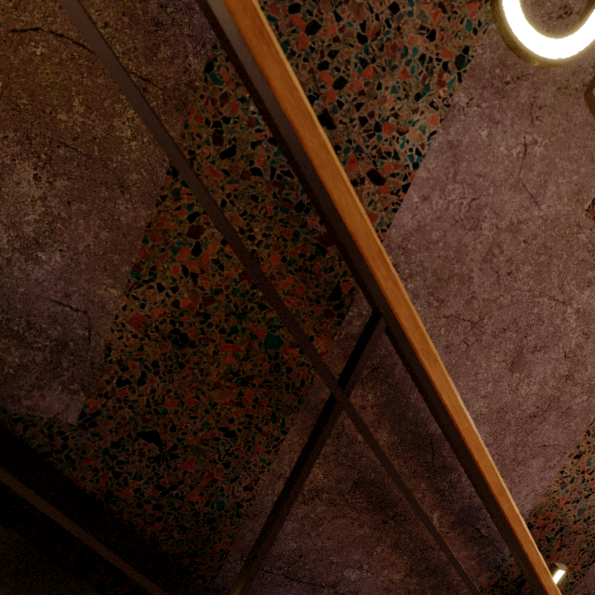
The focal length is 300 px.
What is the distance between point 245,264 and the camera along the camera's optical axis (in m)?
0.51

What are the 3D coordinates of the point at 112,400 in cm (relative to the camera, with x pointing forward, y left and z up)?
(71, 44, -24)

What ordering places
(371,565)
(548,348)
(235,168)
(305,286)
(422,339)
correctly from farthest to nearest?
1. (371,565)
2. (548,348)
3. (305,286)
4. (235,168)
5. (422,339)

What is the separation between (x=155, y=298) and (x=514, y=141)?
0.93 meters

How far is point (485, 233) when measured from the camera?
0.77m

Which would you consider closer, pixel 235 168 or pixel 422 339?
pixel 422 339

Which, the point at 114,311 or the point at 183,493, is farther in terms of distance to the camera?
the point at 183,493

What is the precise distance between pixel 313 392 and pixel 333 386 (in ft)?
0.72

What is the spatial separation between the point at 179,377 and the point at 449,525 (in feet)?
3.43

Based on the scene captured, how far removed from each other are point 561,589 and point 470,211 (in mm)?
1658

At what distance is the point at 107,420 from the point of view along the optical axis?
2.36 feet

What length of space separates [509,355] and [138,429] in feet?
3.44

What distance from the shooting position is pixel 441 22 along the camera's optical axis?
24.9 inches

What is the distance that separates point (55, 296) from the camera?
631 mm

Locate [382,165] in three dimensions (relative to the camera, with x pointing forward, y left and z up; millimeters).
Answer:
(685, -196, 305)

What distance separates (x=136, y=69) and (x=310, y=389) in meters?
0.79

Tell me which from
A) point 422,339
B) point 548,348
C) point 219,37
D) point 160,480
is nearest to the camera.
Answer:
point 219,37

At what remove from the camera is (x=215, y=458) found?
80 cm

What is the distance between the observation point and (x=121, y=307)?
661 millimetres

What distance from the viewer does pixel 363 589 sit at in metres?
1.03

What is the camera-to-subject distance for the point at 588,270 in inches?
33.9

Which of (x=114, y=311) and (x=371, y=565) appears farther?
(x=371, y=565)

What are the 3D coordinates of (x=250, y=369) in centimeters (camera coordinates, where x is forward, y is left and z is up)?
(75, 12, -18)
